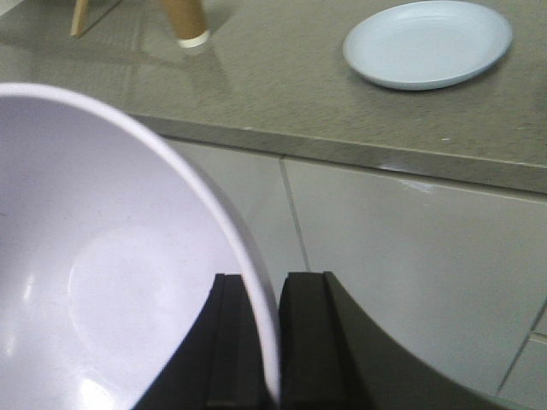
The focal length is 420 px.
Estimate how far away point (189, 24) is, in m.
0.807
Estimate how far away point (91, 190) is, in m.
0.151
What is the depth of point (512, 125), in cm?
52.2
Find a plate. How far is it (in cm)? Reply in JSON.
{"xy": [422, 44], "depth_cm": 66.5}
